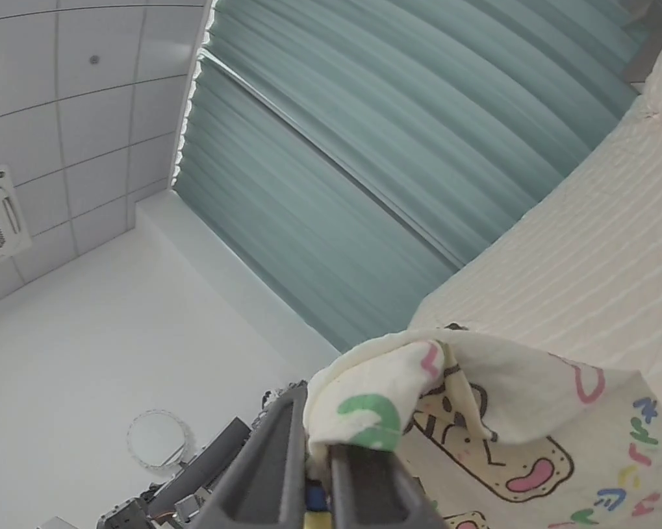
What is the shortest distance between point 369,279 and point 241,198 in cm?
131.2

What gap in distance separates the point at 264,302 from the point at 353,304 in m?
0.88

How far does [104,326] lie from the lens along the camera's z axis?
2663 mm

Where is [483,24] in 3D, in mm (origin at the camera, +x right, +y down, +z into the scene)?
(780, -1153, 1325)

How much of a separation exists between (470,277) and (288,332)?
1.92 metres

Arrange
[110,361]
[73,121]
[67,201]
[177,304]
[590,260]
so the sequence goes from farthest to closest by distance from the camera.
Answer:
[177,304] > [110,361] > [67,201] > [73,121] > [590,260]

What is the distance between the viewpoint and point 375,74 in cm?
173.2

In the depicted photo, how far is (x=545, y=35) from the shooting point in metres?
1.22

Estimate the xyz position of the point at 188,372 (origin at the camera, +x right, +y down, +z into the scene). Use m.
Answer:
(-1.259, 0.989, 2.819)

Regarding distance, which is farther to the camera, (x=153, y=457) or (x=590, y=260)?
(x=153, y=457)

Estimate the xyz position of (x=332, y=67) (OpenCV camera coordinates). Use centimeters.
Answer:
(2.5, -119.0, 182.3)

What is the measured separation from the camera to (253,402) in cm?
294.4

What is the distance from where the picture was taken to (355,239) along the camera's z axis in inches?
96.21

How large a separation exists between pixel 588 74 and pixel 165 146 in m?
3.26

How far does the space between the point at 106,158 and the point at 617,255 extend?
3.12 meters

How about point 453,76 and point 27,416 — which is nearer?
point 453,76

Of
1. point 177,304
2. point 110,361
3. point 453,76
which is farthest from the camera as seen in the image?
point 177,304

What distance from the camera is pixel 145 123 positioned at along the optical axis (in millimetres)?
2387

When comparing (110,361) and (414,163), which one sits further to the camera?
(110,361)

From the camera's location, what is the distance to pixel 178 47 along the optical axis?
6.773 feet

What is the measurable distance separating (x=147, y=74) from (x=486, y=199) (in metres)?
2.48

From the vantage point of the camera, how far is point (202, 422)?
2647 millimetres

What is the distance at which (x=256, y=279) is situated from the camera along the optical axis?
127.86 inches
